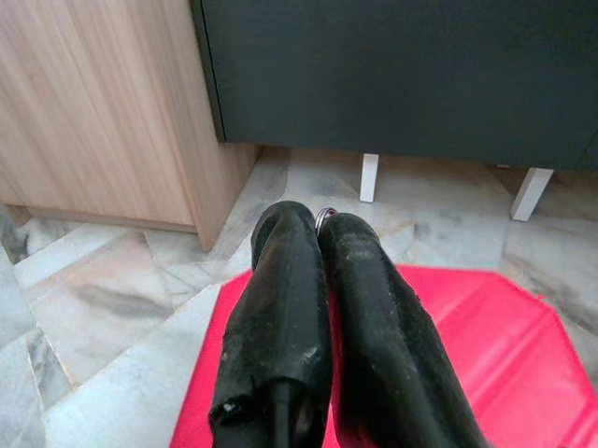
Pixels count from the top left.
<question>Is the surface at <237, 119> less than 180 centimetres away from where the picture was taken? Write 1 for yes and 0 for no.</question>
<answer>1</answer>
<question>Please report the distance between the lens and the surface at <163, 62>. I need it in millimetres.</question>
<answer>656 millimetres.</answer>
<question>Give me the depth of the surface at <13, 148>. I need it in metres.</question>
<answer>It's roughly 0.826 metres from the lens.</answer>
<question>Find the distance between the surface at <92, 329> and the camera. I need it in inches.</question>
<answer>It's 31.1 inches away.</answer>
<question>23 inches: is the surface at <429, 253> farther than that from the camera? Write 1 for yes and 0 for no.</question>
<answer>1</answer>
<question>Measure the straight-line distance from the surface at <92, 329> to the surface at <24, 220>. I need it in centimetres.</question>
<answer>45.6 centimetres or so.</answer>
